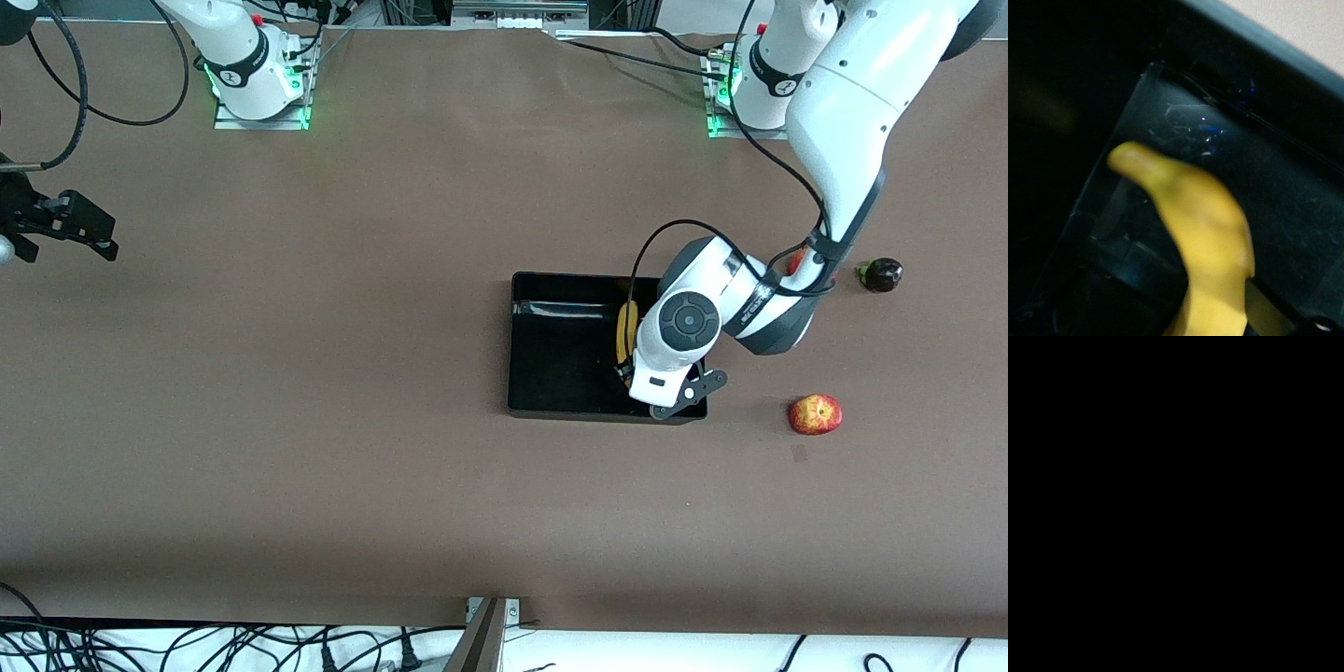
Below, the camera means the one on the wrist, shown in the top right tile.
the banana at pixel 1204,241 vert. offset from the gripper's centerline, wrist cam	Up 33 mm.
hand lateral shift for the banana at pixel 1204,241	Right 18 mm.
